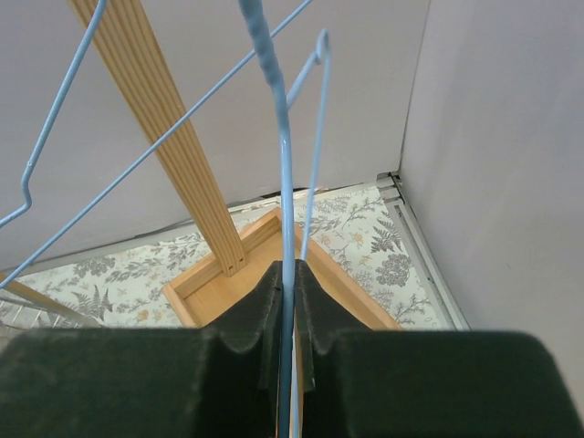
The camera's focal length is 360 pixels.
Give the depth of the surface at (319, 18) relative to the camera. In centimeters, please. roughly 45.3 cm
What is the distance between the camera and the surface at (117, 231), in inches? roughly 27.5 in
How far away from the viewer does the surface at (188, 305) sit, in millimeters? roughly 592 mm
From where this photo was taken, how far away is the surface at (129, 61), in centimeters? roughly 29.3 cm
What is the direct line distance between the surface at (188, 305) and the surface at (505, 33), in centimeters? roughly 55.3 cm
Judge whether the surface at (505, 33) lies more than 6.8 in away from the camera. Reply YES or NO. YES
